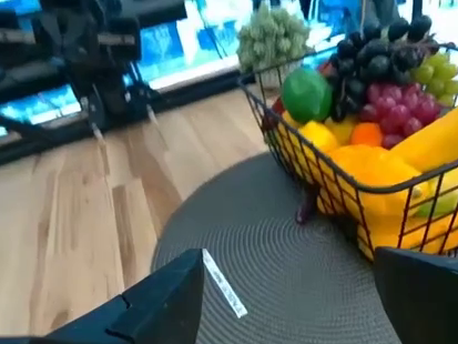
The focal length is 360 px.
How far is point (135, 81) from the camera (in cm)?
69.8
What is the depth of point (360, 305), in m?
0.307
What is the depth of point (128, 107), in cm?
69.8
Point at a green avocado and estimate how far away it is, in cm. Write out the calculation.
Location: (306, 95)
Edges: (306, 68), (306, 122)
Size in the image = 122 - 68 = 54 px
True size ~ 5.5 cm
Depth = focal length * true size / size in the image = 360 * 5.5 / 54 = 36.7 cm
